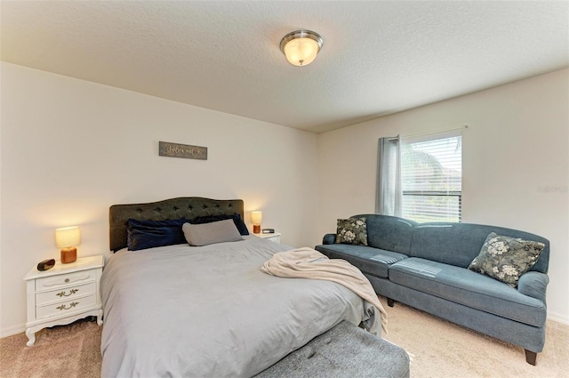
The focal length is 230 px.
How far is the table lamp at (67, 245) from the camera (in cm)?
224.8
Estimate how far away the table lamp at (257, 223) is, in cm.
373.7
